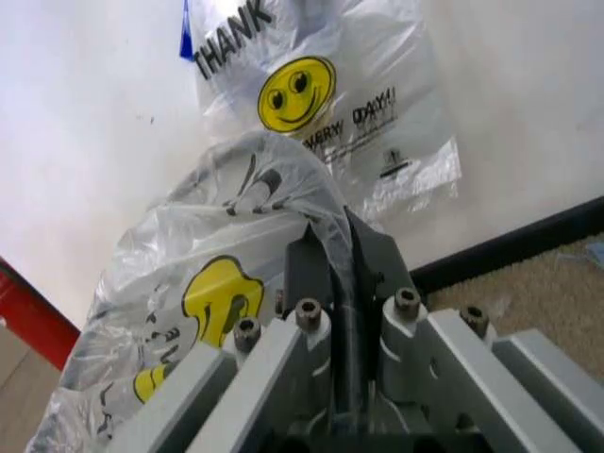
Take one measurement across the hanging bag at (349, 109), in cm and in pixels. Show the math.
Physical size ≈ 33.2 cm
Edges: (201, 109), (444, 109)
Size in pixels = 444 − 201 = 243 px
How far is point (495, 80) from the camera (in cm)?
39.6
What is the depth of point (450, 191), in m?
0.389
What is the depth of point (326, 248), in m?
0.116
